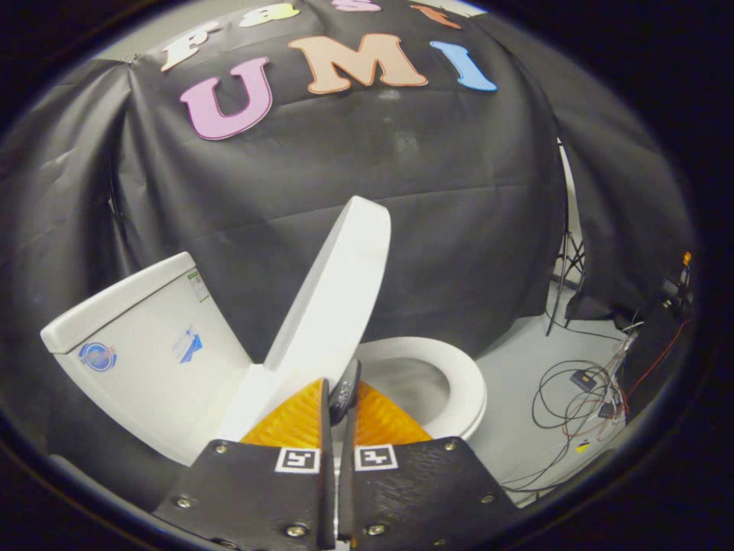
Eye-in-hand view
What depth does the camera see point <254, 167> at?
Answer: Its depth is about 57.1 cm.
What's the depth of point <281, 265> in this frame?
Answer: Somewhere near 65.6 cm.
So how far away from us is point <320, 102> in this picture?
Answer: 51.9 cm, roughly.
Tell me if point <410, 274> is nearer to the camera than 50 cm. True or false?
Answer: false
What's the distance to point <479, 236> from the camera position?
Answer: About 65.6 cm.
